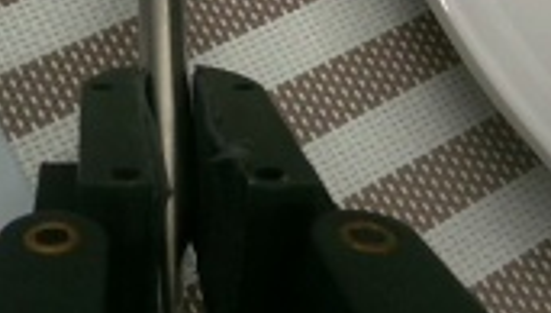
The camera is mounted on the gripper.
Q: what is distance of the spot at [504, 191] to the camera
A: 0.139 meters
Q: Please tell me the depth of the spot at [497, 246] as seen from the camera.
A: 0.136 meters
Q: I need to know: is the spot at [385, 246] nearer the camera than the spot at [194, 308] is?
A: Yep
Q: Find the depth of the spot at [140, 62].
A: 0.105 meters
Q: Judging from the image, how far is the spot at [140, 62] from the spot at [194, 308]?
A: 0.037 meters
